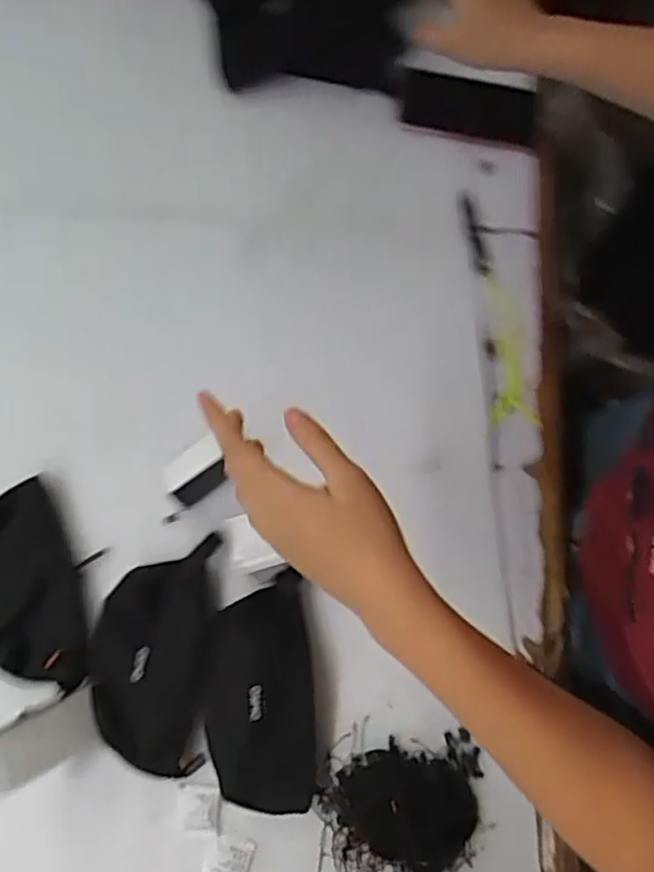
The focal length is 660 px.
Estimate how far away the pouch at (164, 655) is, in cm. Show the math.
Edges: (210, 533), (173, 778)
Physical size ≈ 22.5 cm
Size in the image = sqrt((210 - 173)^2 + (778 - 533)^2) = 248 px
Distance = focal length * physical size / size in the image = 660 * 22.5 / 248 = 59.9 cm
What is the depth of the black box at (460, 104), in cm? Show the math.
Edges: (399, 96), (535, 122)
Physical size ≈ 16.4 cm
Size in the image = sqrt((535 - 399)^2 + (122 - 96)^2) = 138 px
Distance = focal length * physical size / size in the image = 660 * 16.4 / 138 = 78.4 cm
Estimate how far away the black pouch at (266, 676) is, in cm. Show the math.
Edges: (285, 570), (285, 815)
Physical size ≈ 22.0 cm
Size in the image = 815 - 570 = 245 px
Distance = focal length * physical size / size in the image = 660 * 22.0 / 245 = 59.3 cm
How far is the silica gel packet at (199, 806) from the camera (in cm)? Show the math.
Edges: (199, 784), (199, 832)
Physical size ≈ 4.2 cm
Size in the image = 832 - 784 = 48 px
Distance = focal length * physical size / size in the image = 660 * 4.2 / 48 = 57.8 cm
